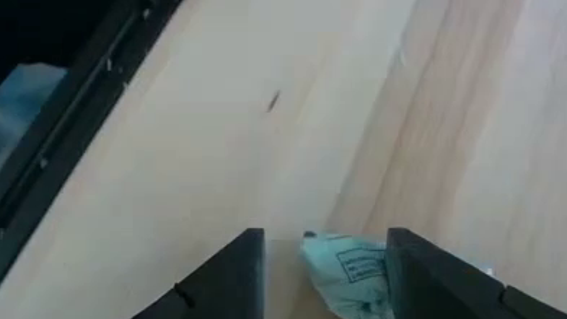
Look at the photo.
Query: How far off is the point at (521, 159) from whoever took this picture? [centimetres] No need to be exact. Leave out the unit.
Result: 12
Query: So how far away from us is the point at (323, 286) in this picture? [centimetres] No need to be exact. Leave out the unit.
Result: 11
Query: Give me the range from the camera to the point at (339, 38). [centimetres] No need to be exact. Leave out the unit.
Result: 14
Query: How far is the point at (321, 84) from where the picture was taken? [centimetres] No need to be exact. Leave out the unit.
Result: 13
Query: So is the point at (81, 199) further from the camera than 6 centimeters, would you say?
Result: yes
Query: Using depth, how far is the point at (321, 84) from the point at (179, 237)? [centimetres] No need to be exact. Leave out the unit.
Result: 6
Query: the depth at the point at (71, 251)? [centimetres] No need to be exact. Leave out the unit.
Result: 12
